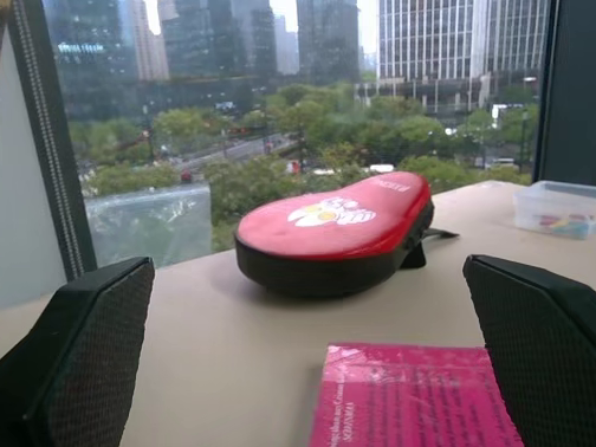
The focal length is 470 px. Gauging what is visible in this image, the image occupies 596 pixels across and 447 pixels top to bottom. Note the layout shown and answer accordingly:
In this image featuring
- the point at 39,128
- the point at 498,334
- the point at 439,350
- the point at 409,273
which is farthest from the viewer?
the point at 39,128

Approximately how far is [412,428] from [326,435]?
4.6cm

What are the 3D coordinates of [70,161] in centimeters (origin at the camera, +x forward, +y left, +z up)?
(80.6, 40.5, 11.1)

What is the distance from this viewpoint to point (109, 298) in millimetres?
73

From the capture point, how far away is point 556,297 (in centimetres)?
7.5

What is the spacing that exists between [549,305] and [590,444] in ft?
0.066

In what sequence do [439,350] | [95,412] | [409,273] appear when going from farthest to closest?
1. [409,273]
2. [439,350]
3. [95,412]

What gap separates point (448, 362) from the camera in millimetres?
307

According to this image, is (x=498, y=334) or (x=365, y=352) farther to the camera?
(x=365, y=352)

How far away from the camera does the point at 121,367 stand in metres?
0.076

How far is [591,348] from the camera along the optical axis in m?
0.065

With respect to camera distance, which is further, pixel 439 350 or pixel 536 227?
pixel 536 227

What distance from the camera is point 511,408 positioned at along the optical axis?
0.286 feet

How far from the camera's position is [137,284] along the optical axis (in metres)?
0.087

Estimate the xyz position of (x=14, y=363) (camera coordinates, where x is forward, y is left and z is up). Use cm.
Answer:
(5.8, 3.7, -1.8)

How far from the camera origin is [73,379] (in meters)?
0.059

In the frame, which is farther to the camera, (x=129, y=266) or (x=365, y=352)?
(x=365, y=352)

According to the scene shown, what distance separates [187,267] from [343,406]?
39.3cm

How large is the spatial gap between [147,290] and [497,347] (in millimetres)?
71

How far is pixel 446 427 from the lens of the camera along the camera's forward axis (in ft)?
0.823

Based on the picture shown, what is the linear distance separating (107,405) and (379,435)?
212mm

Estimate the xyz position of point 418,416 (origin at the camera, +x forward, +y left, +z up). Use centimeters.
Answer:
(26.1, -6.7, -10.8)

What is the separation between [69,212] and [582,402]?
86.0cm
